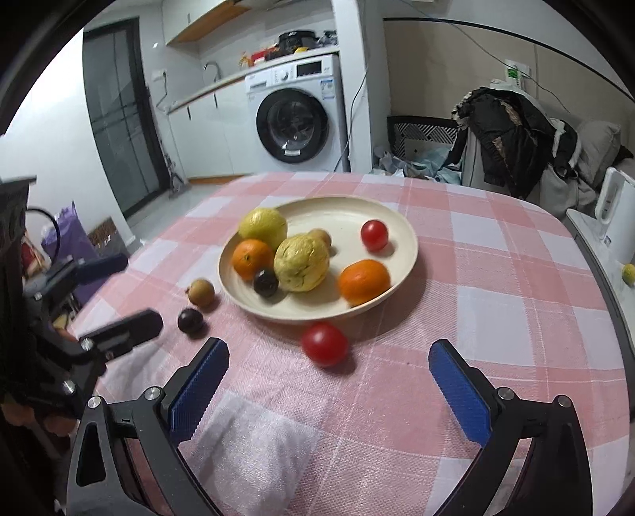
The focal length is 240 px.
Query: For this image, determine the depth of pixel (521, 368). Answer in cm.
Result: roughly 13.3 centimetres
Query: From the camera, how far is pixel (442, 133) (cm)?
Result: roughly 165.0 centimetres
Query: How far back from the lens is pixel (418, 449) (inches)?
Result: roughly 4.4 inches
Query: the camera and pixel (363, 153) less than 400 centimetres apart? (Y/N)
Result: Y
